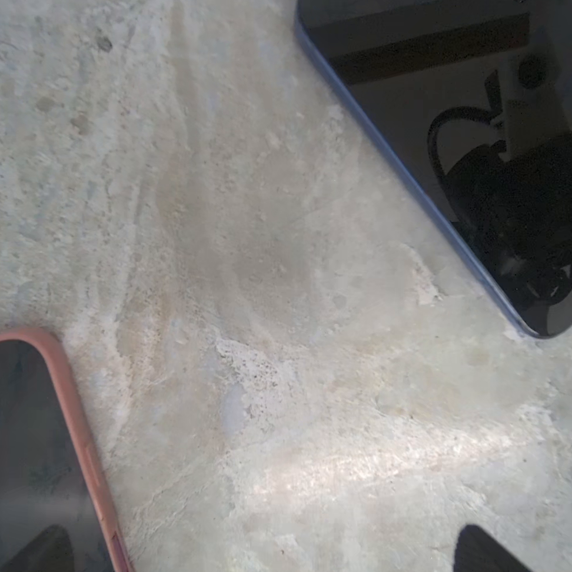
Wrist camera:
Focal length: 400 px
The distance separating the pink phone case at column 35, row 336 from the fingertips is 4.3 in.
